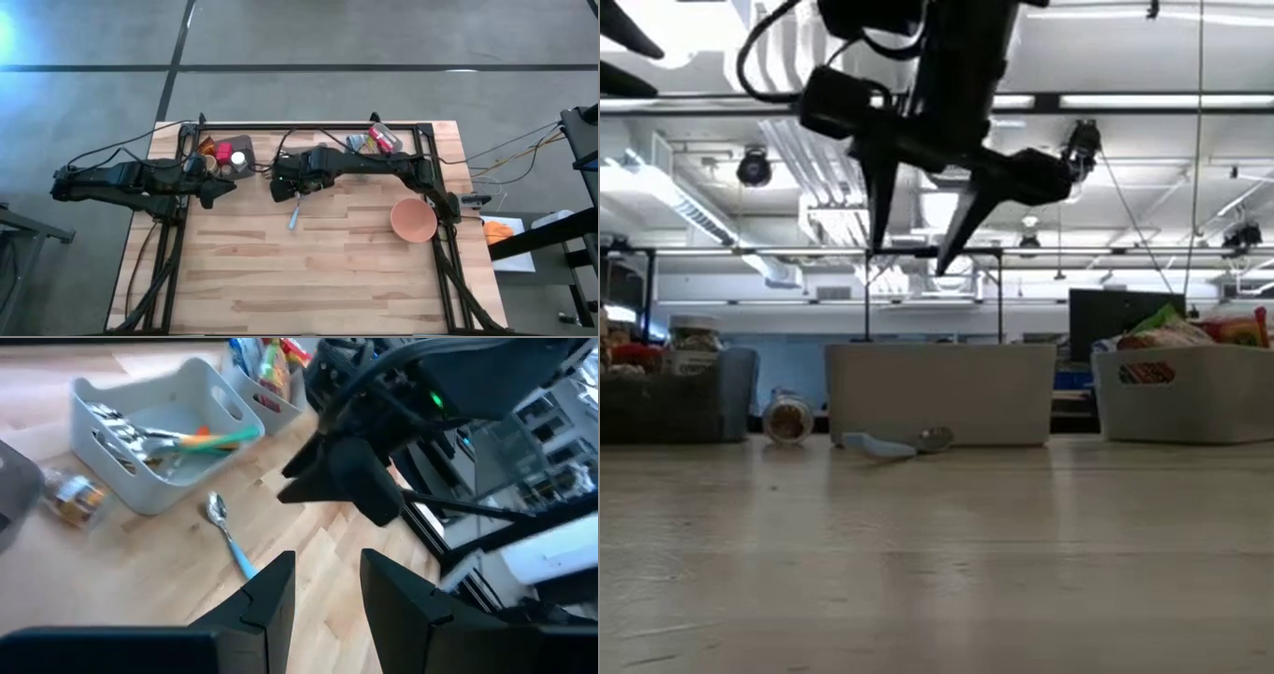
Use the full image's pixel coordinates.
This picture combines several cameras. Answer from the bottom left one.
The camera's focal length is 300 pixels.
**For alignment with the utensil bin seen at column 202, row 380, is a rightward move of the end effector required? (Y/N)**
N

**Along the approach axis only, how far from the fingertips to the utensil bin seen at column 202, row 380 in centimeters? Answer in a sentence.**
Depth-wise, along the approach, the utensil bin seen at column 202, row 380 lies in front of the fingers by 37.7 centimeters.

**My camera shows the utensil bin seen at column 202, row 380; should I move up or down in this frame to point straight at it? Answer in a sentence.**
For the fingers to point right at the utensil bin seen at column 202, row 380, the wrist-cam view says move up.

